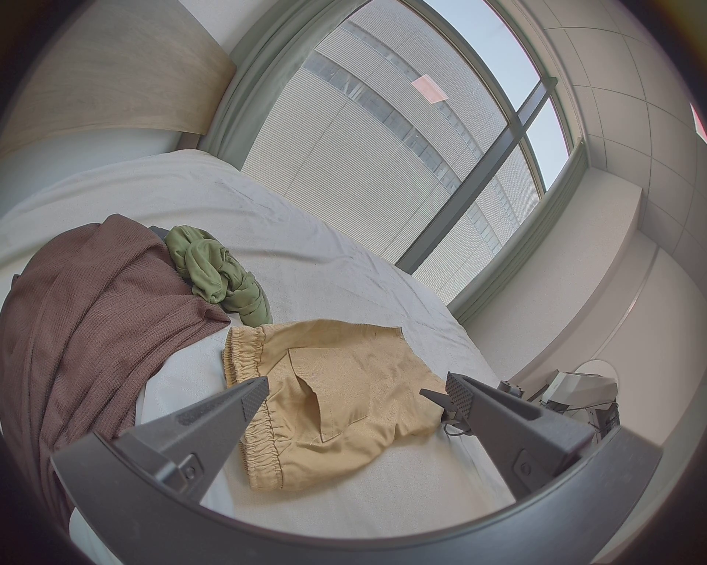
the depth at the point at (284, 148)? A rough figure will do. 36 inches.
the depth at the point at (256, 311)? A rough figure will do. 10 inches.
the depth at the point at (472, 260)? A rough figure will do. 63 inches.
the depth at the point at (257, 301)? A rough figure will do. 10 inches.
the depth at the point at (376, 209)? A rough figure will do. 50 inches.
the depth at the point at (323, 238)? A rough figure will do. 32 inches.
